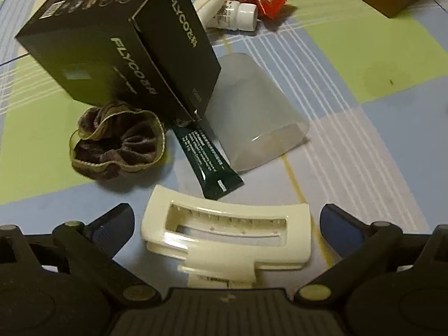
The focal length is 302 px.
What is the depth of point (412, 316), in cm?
4.5
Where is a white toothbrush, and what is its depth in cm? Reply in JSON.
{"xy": [210, 3], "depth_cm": 25.1}
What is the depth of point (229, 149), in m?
0.197
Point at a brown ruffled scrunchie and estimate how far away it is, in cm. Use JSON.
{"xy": [117, 145], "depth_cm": 18.8}
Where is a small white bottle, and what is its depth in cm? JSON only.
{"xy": [236, 14], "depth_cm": 25.9}
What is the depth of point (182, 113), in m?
0.192
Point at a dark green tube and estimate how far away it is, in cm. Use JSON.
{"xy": [208, 163], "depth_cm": 19.6}
